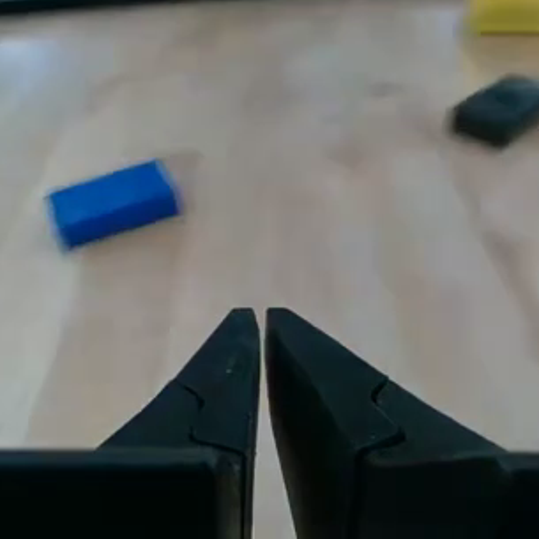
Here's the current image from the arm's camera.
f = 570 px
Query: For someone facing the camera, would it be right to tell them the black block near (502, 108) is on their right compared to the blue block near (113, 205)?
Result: no
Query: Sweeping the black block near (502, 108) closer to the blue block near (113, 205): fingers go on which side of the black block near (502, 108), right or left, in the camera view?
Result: right
